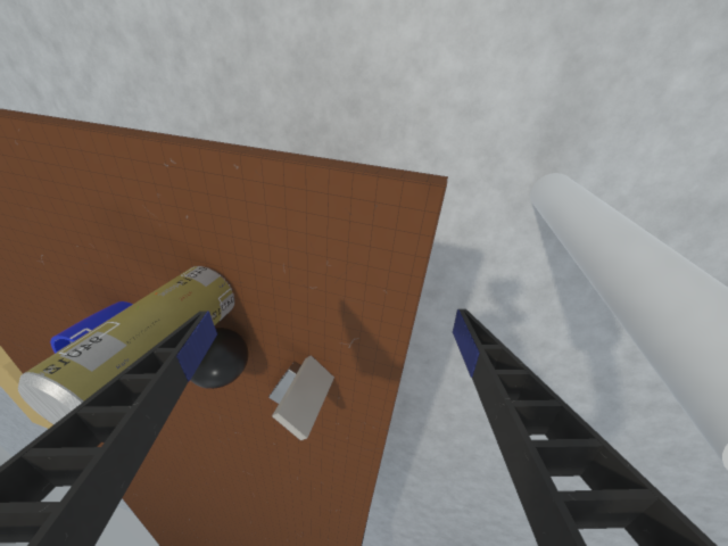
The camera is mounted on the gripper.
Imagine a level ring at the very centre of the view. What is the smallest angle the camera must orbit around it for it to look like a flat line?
56 degrees
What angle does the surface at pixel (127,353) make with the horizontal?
90 degrees
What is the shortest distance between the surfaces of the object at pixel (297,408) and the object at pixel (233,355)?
52 mm
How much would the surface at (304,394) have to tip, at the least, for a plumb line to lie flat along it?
0 degrees
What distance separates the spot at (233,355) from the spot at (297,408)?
78 mm
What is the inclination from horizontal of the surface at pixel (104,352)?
90 degrees
